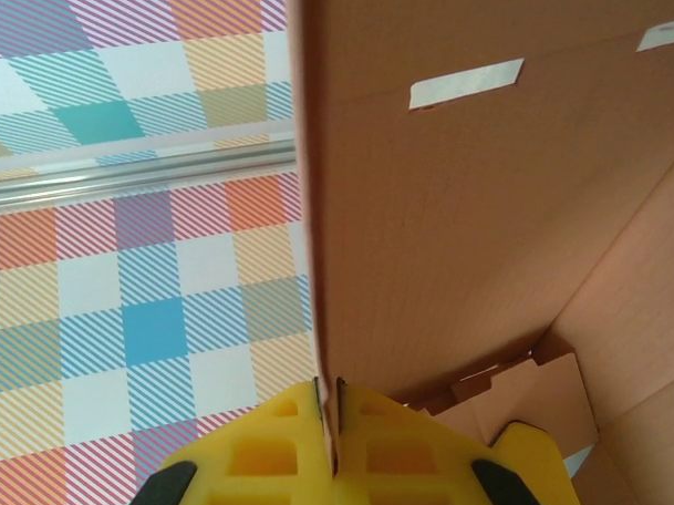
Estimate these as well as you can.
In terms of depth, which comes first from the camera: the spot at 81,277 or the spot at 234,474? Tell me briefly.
It looks like the spot at 234,474 is nearer.
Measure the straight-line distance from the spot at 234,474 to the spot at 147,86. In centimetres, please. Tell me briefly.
Just about 54.6 centimeters.
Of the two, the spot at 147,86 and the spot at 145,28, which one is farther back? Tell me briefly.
The spot at 147,86, it's more distant.
